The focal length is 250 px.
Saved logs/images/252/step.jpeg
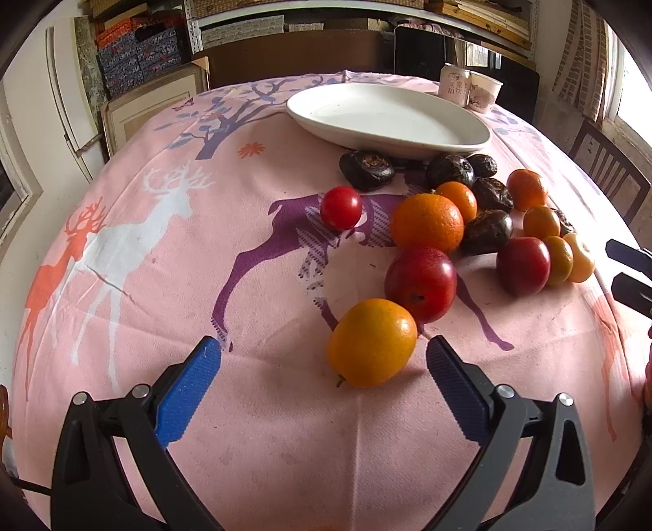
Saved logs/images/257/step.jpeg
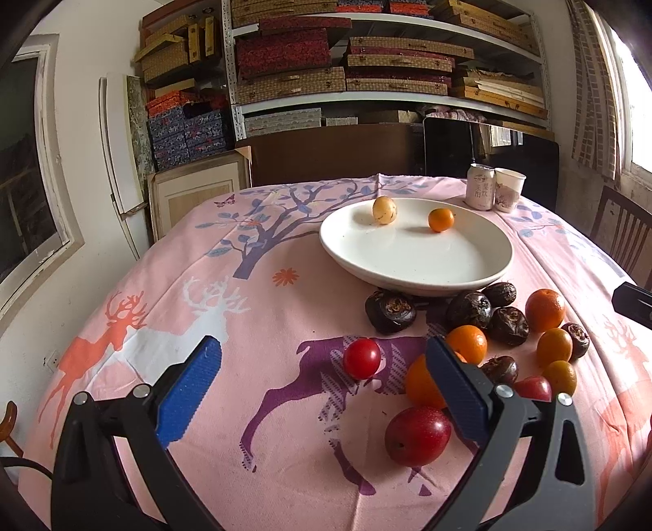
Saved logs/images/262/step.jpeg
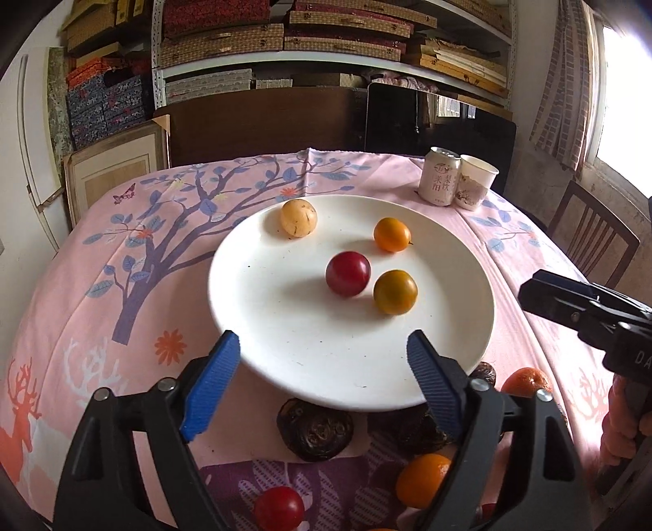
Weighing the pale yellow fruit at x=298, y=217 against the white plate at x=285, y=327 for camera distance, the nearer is the white plate.
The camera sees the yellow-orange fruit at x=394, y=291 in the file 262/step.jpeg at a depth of 18.9 cm.
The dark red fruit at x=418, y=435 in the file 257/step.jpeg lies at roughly 10.6 cm from the camera.
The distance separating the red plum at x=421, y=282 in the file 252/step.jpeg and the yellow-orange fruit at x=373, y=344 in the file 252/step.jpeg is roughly 3.8 cm.
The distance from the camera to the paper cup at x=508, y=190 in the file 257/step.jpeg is 39.1 cm.
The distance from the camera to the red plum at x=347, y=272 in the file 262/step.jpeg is 20.1 cm.
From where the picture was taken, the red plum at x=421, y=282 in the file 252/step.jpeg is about 10.9 cm away.
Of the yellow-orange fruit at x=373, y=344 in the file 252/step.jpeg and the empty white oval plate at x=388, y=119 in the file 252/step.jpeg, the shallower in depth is the yellow-orange fruit.
